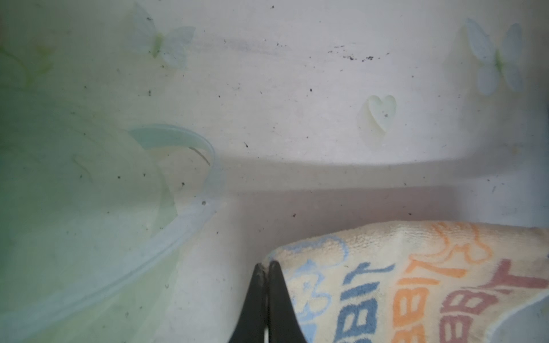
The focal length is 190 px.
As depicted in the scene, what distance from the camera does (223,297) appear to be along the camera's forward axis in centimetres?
14.5

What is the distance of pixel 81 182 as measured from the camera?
0.121 m

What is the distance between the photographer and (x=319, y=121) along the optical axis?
16.7 cm

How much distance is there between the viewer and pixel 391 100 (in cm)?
18.8

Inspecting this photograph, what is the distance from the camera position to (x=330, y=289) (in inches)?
5.19

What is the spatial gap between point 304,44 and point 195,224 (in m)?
0.161

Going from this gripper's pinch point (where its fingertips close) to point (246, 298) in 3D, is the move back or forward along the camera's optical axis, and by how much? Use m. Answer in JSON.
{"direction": "back", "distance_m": 0.023}

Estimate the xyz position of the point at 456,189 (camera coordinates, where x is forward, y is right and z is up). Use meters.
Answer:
(0.212, 0.209, -0.025)

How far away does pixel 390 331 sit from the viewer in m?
0.166

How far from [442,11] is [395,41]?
7.7 centimetres

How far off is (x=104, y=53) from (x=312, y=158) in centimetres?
16.2

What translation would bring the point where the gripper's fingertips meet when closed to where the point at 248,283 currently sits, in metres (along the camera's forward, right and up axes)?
(0.055, -0.015, -0.035)

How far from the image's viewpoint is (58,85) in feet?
0.389

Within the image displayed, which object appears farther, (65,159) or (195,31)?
(195,31)

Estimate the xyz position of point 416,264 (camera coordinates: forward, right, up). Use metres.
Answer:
(0.145, 0.113, -0.070)

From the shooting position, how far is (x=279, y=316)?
0.207ft

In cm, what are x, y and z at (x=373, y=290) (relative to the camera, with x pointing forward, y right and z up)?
(15.1, 8.3, -9.2)

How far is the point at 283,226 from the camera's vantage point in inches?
6.20

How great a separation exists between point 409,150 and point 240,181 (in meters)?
0.172

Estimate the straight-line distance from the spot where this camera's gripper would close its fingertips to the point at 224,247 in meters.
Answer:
0.060

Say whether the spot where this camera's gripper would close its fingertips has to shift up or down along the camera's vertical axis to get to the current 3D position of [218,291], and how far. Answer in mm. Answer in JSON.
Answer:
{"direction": "down", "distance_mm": 37}

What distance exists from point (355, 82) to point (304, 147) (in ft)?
0.254

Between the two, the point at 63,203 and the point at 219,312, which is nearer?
the point at 63,203

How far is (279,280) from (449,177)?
234 millimetres

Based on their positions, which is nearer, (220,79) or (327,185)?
(220,79)
